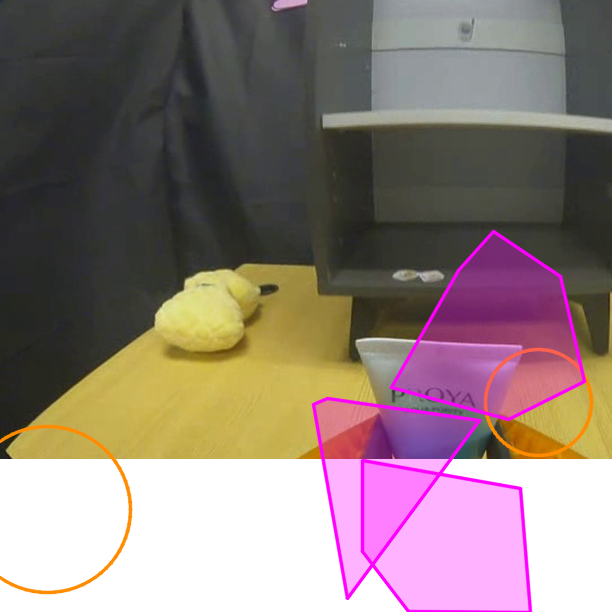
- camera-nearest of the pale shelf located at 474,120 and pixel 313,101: the pale shelf located at 474,120
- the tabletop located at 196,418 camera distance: 37.2 cm
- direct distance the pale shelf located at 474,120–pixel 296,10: 94.5 cm
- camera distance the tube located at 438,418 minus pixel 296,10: -86.2 cm
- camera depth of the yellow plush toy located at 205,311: 48.7 cm
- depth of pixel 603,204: 33.4 cm
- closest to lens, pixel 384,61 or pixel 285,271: pixel 384,61
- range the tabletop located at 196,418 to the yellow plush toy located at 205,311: 16.5 cm
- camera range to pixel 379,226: 61.7 cm
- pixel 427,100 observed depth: 56.9 cm
